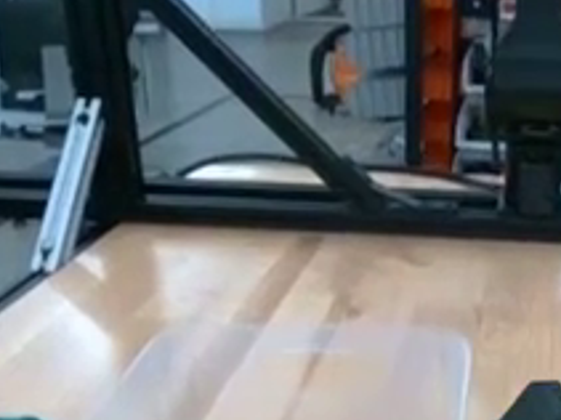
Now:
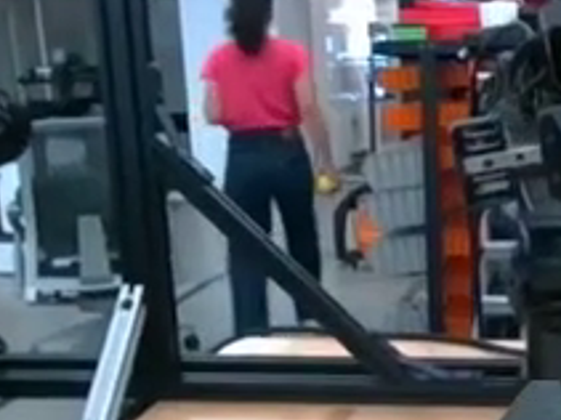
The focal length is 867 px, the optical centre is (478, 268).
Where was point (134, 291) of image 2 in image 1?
[90, 104]
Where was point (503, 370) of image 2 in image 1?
[479, 202]
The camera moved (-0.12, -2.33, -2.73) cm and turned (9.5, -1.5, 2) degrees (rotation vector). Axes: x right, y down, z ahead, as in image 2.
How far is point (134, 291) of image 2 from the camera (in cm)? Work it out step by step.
Match in image 1: (90, 104)
Lens distortion: small
With the camera's turn undone = (90, 104) rotated by (-9.5, 1.5, -2) degrees = (120, 263)
Shift in y = 263 − 291 = -28 px
Pixels from centre = 263 − 268 = -5 px
Depth = (focal length × move down − pixels from centre × move ahead) / shift = (867 × (-2.33) − (-5) × (-2.73)) / (-28) = (-2020.11 − 13.65) / (-28) = -2033.76 / (-28) = 72.6 cm
